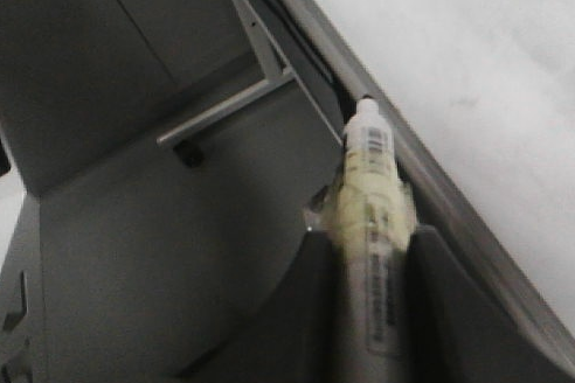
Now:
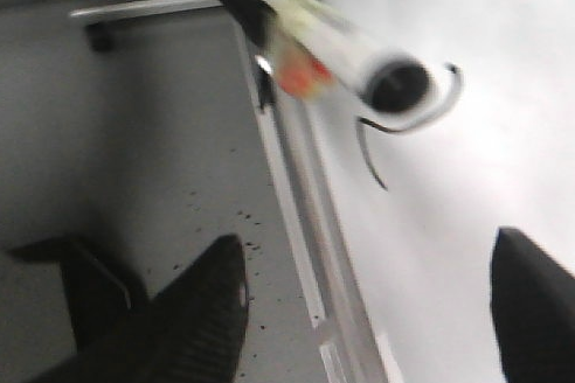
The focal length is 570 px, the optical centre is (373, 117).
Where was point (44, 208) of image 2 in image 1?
[194, 326]
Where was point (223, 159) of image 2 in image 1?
hidden
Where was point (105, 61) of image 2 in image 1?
[202, 172]
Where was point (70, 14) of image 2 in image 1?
[159, 140]
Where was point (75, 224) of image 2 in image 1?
[225, 332]
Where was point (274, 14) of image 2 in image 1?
moved
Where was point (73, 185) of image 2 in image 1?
[211, 296]
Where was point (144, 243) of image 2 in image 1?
hidden
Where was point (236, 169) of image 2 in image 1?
hidden
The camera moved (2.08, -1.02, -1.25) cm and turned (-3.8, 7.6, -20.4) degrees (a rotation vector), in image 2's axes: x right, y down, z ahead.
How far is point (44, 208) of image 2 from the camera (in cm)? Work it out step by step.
Same point in image 1: (194, 326)
Lens distortion: small
With the camera's turn undone = (194, 326) rotated by (3.8, -7.6, 20.4) degrees = (53, 204)
Parallax in x = 53 - 44 = 9 px, too small to triangulate
Depth ≈ 112.2 cm
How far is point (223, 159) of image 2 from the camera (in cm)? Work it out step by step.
Same point in image 1: hidden, so can't triangulate
Depth ≈ 114.3 cm
